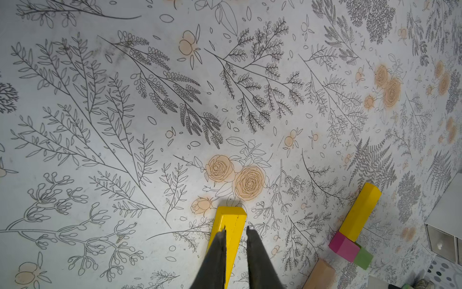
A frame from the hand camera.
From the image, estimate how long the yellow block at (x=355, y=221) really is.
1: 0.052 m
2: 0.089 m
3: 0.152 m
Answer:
2
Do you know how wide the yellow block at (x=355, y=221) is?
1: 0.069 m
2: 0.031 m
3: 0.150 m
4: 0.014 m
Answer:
2
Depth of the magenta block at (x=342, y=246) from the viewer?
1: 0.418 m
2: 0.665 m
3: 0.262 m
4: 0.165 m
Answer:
3
